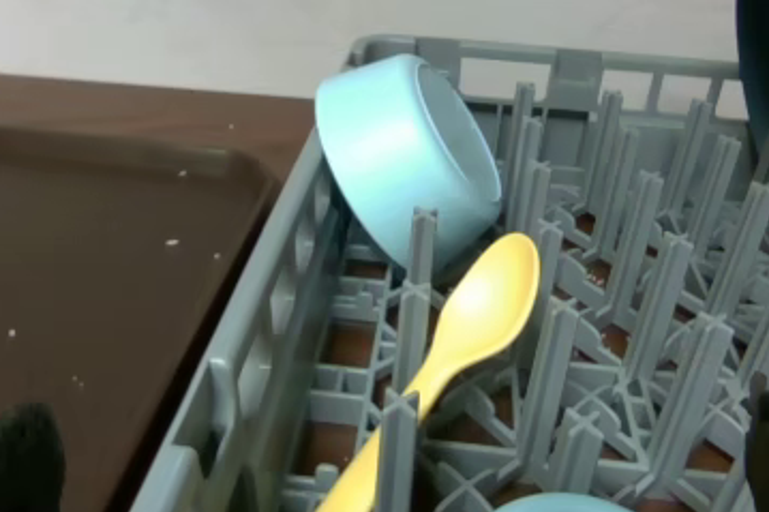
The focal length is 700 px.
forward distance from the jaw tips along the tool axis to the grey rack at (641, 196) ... 23.5 centimetres
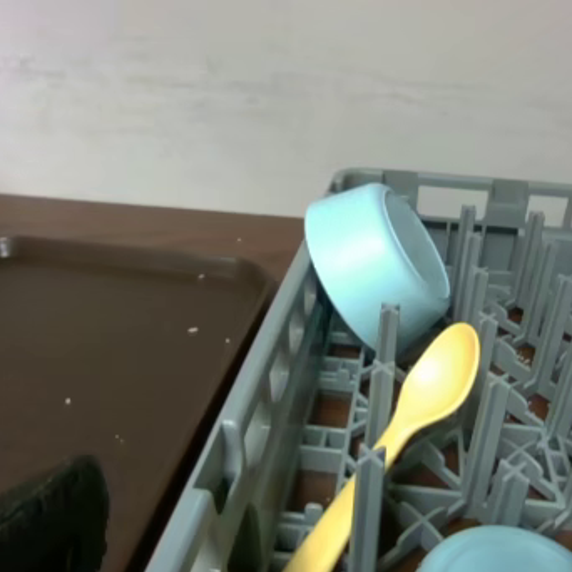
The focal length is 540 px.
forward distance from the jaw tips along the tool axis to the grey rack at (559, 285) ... 23.5 centimetres
